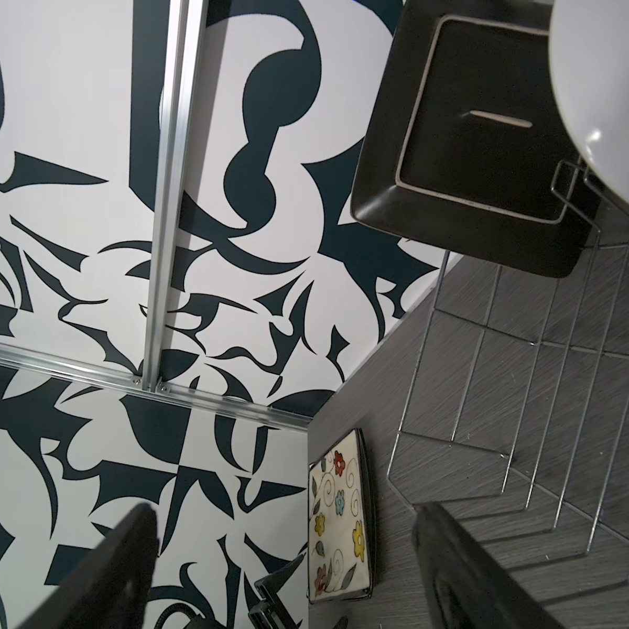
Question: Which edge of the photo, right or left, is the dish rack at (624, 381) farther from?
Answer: Left

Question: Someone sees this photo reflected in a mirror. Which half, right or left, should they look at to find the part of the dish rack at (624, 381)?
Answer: Left

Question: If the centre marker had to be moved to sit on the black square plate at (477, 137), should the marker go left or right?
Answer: Right

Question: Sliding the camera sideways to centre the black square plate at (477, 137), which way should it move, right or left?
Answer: Right

